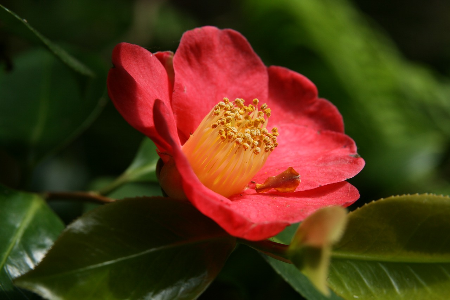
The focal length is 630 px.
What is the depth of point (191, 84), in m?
0.18
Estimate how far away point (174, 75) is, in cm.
18.0
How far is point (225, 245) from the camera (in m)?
0.16
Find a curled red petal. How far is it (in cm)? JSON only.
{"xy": [292, 202], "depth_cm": 16.2}
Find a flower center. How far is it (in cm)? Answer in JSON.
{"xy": [231, 145], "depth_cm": 18.0}
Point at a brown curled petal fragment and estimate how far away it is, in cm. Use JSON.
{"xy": [281, 182], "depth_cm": 17.1}
